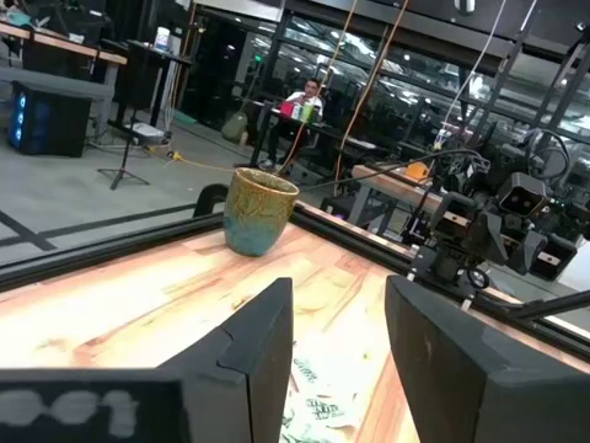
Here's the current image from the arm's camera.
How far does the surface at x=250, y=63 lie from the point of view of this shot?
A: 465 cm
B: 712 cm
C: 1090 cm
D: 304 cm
A
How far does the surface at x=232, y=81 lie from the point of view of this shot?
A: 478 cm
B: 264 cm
A
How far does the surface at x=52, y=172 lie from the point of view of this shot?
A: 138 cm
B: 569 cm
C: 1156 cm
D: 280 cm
D
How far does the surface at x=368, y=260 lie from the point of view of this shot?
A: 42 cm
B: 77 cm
B
